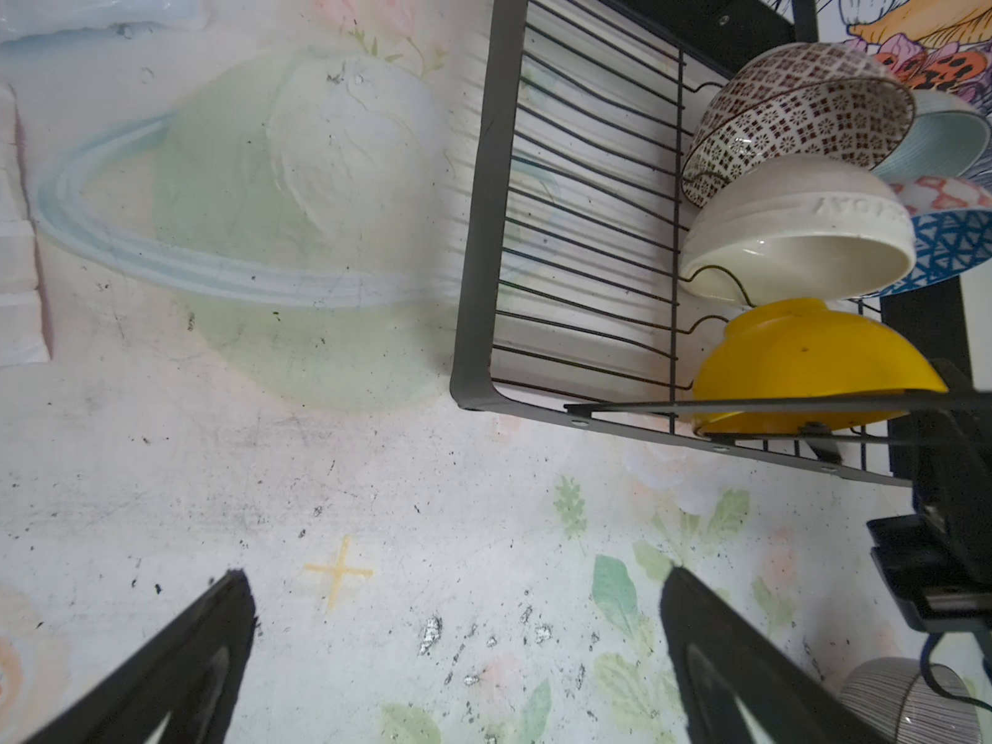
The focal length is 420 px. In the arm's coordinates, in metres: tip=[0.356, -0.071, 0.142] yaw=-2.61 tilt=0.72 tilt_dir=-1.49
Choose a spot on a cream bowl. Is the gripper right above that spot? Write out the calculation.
Cream bowl: at (806, 230)
Going straight down, the gripper lands at: (363, 508)
Gap right in the picture ≈ 0.199 m
Gap up in the picture ≈ 0.128 m
Picture right, in the arm's axes = (cos(yaw), sin(yaw)) = (cos(-2.61), sin(-2.61)) = (-0.862, -0.507)
Picture up, in the arm's axes = (-sin(yaw), cos(yaw)) = (0.507, -0.862)
Move = gap right · picture right + gap up · picture up = 0.199 · (-0.862, -0.507) + 0.128 · (0.507, -0.862) = (-0.107, -0.211) m
Goal = tip + move = (0.356, -0.071) + (-0.107, -0.211) = (0.249, -0.282) m
Distance to move = √((-0.107)² + (-0.211)²) = 0.237 m
Lined up (within 0.02 m)? 0.237 ≥ 0.02, so no
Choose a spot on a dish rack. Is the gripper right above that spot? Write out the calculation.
Dish rack: at (583, 345)
Going straight down, the gripper lands at: (363, 508)
Gap right in the picture ≈ 0.139 m
Gap up in the picture ≈ 0.089 m
Picture right, in the arm's axes = (cos(yaw), sin(yaw)) = (cos(-2.61), sin(-2.61)) = (-0.862, -0.507)
Picture up, in the arm's axes = (-sin(yaw), cos(yaw)) = (0.507, -0.862)
Move = gap right · picture right + gap up · picture up = 0.139 · (-0.862, -0.507) + 0.089 · (0.507, -0.862) = (-0.075, -0.147) m
Goal = tip + move = (0.356, -0.071) + (-0.075, -0.147) = (0.281, -0.218) m
Distance to move = √((-0.075)² + (-0.147)²) = 0.165 m
Lined up (within 0.02 m)? 0.165 ≥ 0.02, so no
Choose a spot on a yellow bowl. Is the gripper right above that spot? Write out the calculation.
Yellow bowl: at (794, 349)
Going straight down, the gripper lands at: (363, 508)
Gap right in the picture ≈ 0.193 m
Gap up in the picture ≈ 0.072 m
Picture right, in the arm's axes = (cos(yaw), sin(yaw)) = (cos(-2.61), sin(-2.61)) = (-0.862, -0.507)
Picture up, in the arm's axes = (-sin(yaw), cos(yaw)) = (0.507, -0.862)
Move = gap right · picture right + gap up · picture up = 0.193 · (-0.862, -0.507) + 0.072 · (0.507, -0.862) = (-0.130, -0.160) m
Goal = tip + move = (0.356, -0.071) + (-0.130, -0.160) = (0.226, -0.231) m
Distance to move = √((-0.130)² + (-0.160)²) = 0.206 m
Lined up (within 0.02 m)? 0.206 ≥ 0.02, so no
